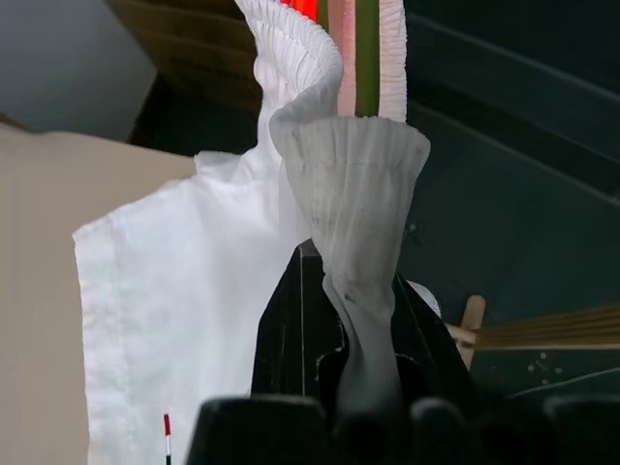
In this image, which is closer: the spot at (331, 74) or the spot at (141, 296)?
The spot at (331, 74).

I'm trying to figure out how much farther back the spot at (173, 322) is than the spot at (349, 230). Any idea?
21.1 cm.

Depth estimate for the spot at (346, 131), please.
6.2 cm.

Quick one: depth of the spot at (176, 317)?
27.5 cm.

